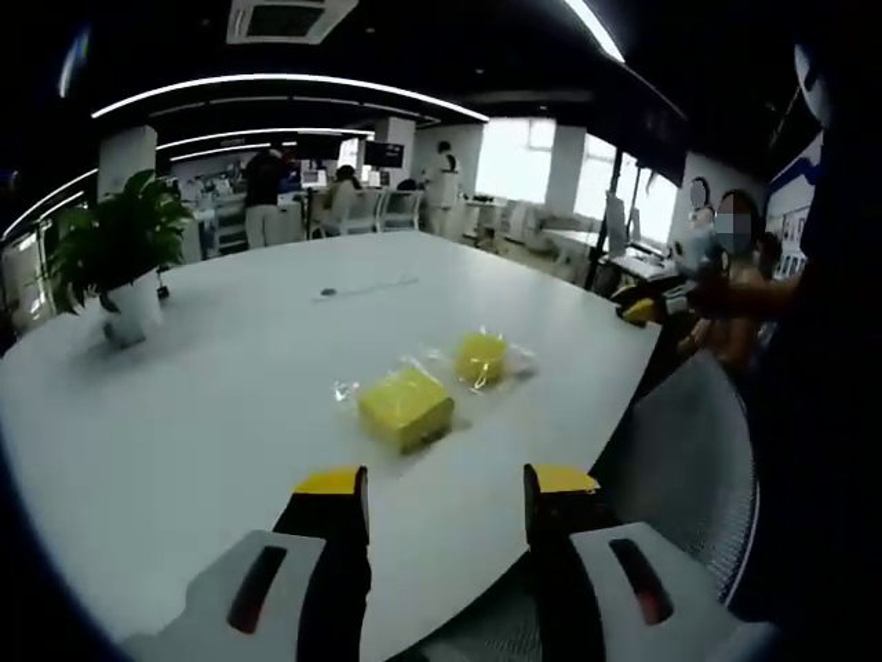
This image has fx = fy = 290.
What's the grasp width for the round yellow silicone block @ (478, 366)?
The round yellow silicone block @ (478, 366): about 67 mm.
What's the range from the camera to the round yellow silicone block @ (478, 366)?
Close to 391 mm.
